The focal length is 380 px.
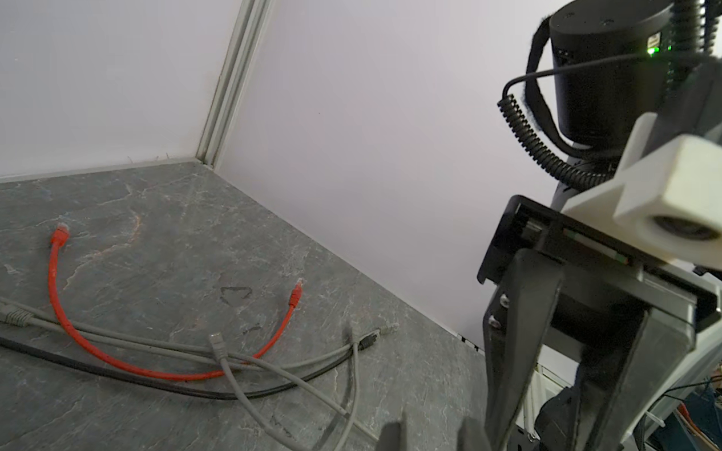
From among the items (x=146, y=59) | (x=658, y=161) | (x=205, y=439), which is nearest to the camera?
(x=658, y=161)

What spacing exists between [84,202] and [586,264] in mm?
636

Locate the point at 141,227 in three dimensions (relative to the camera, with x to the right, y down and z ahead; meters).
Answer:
(-0.295, 0.002, 0.590)

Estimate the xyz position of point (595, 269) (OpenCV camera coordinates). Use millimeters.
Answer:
(100, 17, 150)

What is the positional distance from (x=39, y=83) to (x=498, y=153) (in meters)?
0.669

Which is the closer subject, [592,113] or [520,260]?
[520,260]

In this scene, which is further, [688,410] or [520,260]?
[688,410]

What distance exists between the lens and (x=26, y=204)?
0.540 meters

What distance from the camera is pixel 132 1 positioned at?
1.988 feet

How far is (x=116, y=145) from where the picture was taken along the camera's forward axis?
0.703m

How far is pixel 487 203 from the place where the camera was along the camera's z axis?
70.6cm

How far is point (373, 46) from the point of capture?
0.725 metres

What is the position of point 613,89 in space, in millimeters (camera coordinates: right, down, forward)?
(121, -61, 168)

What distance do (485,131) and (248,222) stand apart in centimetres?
45.1

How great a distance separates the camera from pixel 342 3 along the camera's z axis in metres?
0.730

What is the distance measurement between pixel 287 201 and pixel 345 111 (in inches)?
8.69

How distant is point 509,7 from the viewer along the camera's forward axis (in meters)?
0.628

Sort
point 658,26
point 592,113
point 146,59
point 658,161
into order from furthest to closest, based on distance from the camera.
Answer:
point 146,59 → point 592,113 → point 658,26 → point 658,161

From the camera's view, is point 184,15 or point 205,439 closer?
point 205,439

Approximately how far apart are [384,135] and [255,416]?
0.507 meters

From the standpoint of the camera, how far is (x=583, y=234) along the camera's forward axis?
159 mm

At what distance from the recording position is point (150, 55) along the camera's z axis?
2.204 ft

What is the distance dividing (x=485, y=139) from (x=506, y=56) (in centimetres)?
13.9
